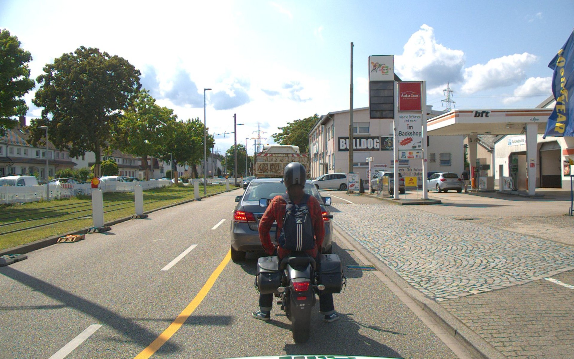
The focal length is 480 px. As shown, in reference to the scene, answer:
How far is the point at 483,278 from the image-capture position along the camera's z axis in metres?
7.02

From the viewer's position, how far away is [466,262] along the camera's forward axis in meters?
8.25

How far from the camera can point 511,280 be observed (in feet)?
22.3

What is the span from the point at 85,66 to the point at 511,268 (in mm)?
38668

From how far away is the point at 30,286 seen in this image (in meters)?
7.06

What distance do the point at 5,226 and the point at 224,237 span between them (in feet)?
29.1

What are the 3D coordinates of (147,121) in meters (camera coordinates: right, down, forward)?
(-16.57, -5.98, 55.42)

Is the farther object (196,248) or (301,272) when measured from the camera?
(196,248)

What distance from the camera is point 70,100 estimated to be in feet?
127

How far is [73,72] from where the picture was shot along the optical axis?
3775 cm

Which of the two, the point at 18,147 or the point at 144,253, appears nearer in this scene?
the point at 144,253

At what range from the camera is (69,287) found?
6.81 m

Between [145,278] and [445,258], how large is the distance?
5.10 m

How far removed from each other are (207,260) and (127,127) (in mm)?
48124

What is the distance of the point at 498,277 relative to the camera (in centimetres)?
695

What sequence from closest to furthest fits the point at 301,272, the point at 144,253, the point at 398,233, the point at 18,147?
1. the point at 301,272
2. the point at 144,253
3. the point at 398,233
4. the point at 18,147

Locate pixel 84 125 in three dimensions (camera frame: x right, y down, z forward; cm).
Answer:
(-1618, -377, 3762)

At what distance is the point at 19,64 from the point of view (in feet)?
81.7

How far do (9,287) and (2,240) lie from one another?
611 cm

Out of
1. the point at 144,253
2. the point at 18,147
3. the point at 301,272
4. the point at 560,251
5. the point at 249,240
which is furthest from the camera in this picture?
the point at 18,147

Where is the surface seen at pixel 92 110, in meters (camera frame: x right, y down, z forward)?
(-15.98, -5.06, 38.77)

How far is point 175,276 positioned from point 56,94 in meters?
37.3

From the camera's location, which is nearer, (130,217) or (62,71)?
(130,217)
